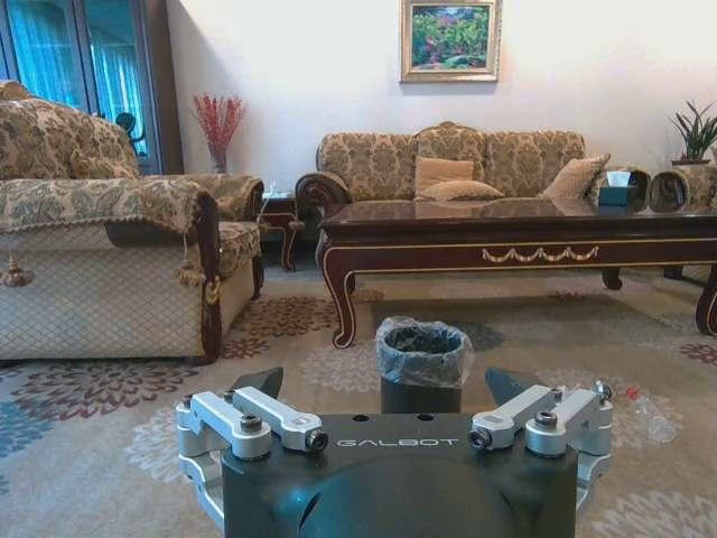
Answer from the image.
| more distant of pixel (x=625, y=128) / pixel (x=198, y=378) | Pixel (x=625, y=128) |
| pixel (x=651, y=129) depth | 3.68m |
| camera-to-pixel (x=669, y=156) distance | 3.73m |
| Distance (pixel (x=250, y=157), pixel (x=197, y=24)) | 1.08m |
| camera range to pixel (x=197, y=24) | 3.43m |
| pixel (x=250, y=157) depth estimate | 3.66m |
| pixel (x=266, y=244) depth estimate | 3.59m |
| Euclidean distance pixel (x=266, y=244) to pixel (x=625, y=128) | 3.15m |
